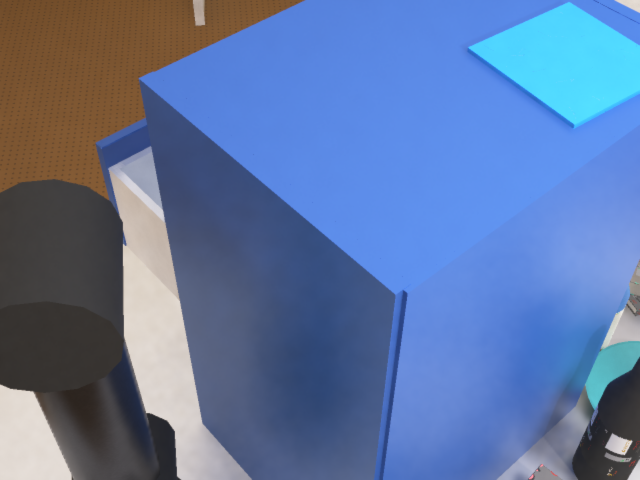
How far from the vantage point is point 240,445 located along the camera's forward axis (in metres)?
0.902

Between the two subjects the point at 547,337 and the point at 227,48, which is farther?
the point at 547,337

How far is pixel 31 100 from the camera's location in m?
2.741

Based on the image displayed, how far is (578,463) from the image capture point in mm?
928

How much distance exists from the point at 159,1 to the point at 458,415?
272.7 cm

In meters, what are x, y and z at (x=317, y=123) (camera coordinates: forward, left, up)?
(0.588, 0.002, 0.080)

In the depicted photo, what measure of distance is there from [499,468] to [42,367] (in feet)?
1.778

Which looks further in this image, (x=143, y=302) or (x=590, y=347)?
(x=143, y=302)

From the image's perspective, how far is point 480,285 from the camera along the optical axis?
56.0 centimetres

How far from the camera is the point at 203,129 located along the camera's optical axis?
58.2cm

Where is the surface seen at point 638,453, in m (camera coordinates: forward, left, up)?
(0.866, -0.322, -0.216)

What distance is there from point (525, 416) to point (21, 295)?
53.8cm

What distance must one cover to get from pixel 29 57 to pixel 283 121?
2.554m

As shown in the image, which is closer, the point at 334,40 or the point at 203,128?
the point at 203,128

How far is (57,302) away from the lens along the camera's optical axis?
0.512 metres

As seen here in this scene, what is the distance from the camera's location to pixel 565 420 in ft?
3.239

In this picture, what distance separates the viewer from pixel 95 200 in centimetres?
58.8

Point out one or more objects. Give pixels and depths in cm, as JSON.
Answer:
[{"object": "tile", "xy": [565, 63], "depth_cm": 62.9}]
